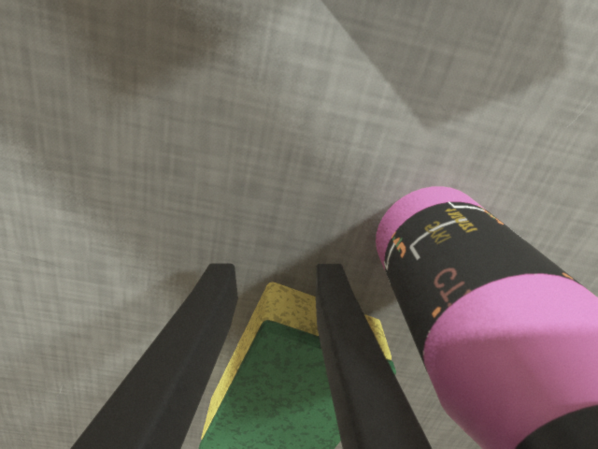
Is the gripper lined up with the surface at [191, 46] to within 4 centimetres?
No.

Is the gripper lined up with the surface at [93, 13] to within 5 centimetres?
No.

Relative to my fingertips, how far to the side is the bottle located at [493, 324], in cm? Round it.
Right by 5 centimetres.

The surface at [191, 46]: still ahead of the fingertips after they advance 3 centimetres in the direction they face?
No.

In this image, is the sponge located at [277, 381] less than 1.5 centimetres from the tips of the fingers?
No.

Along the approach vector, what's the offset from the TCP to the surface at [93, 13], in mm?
Around 13 millimetres.

